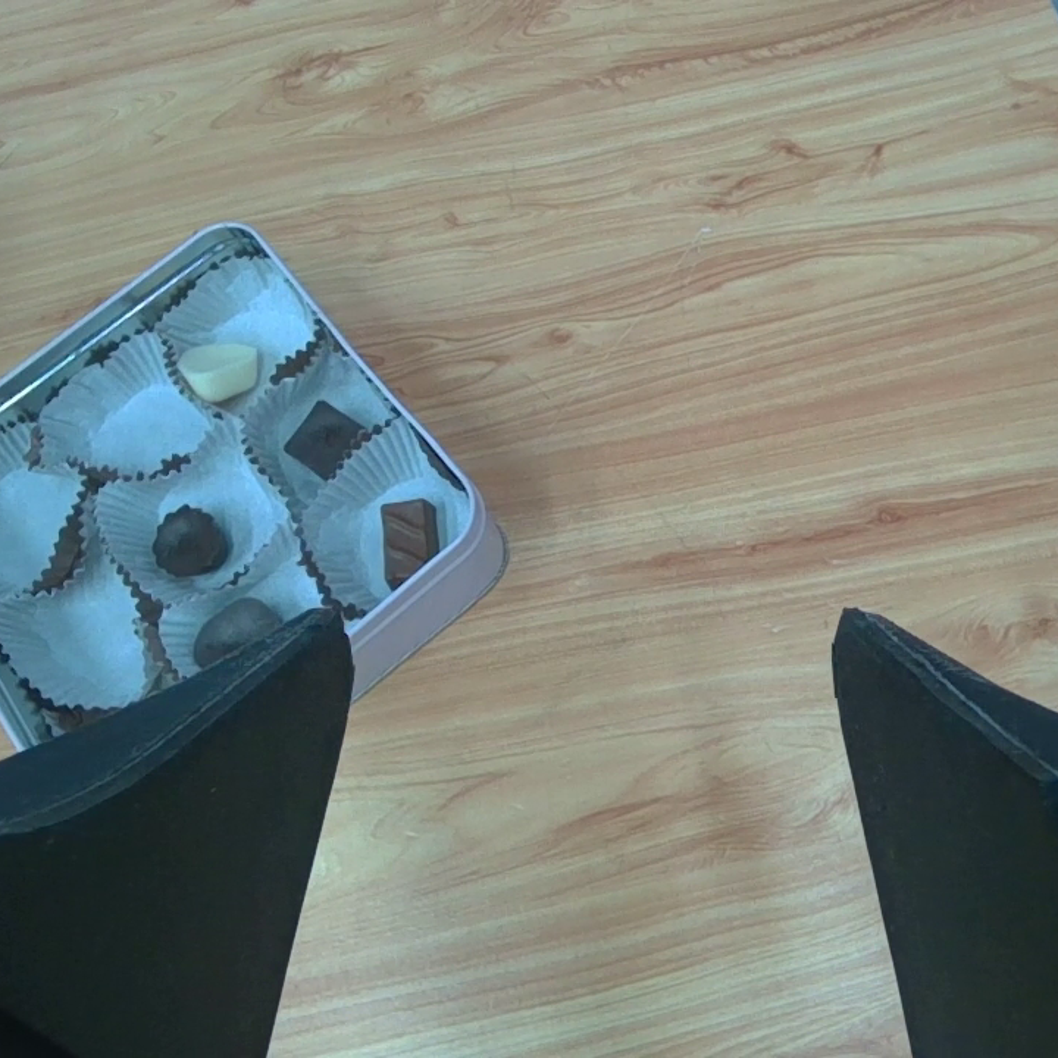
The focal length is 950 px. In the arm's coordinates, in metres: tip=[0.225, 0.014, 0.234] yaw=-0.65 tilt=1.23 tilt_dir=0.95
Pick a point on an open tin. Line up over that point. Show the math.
Open tin: pixel (470, 578)
Going straight down, the gripper lands at: (653, 770)
Offset right in the picture ≈ -0.067 m
Offset up in the picture ≈ 0.070 m
Picture right, in the arm's axes = (cos(yaw), sin(yaw)) = (cos(-0.65), sin(-0.65)) = (0.796, -0.605)
Picture up, in the arm's axes = (-sin(yaw), cos(yaw)) = (0.605, 0.796)
Move = offset right × picture right + offset up × picture up = -0.067 × (0.796, -0.605) + 0.070 × (0.605, 0.796) = (-0.011, 0.096) m
Goal = tip + move = (0.225, 0.014) + (-0.011, 0.096) = (0.214, 0.110) m
Distance to move = √((-0.011)² + 0.096²) = 0.097 m
Lined up to begin with (within 0.02 m)? 0.097 ≥ 0.02, so no
